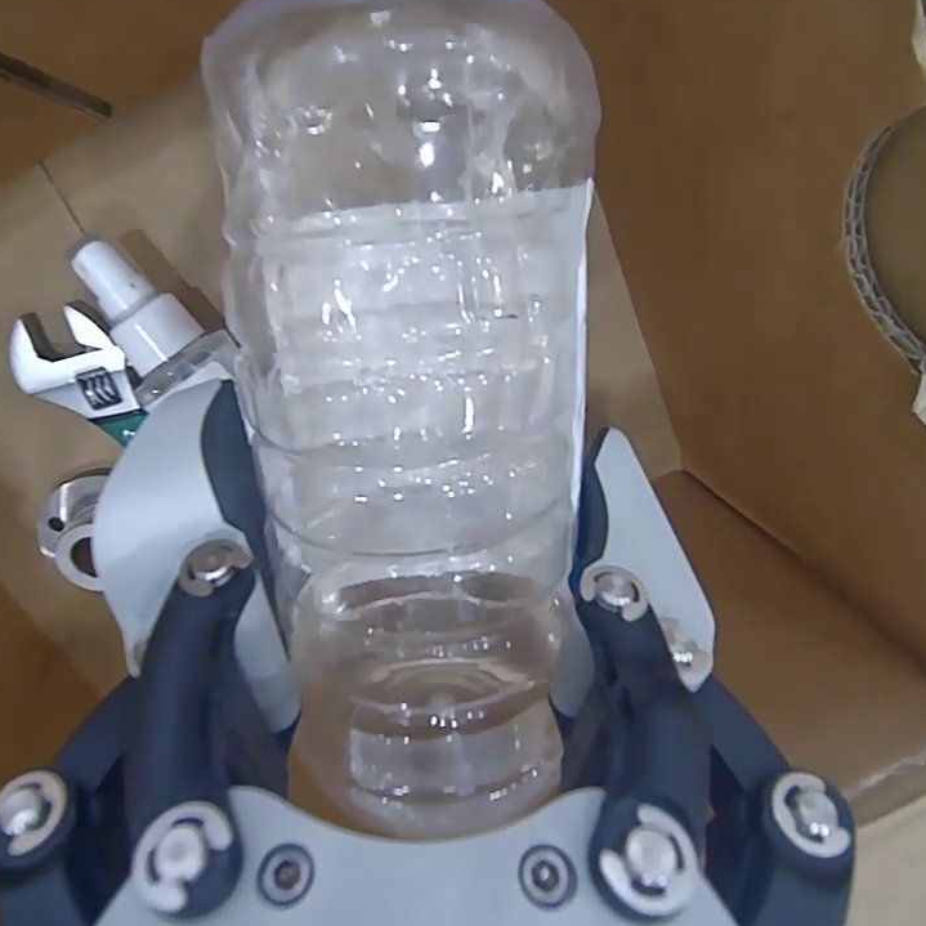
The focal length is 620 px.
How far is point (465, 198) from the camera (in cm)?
8.9
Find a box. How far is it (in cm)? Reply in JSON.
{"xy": [832, 164], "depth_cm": 12.9}
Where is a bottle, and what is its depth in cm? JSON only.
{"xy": [402, 111], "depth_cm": 8.4}
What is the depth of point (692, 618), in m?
0.093
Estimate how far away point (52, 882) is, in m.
0.062
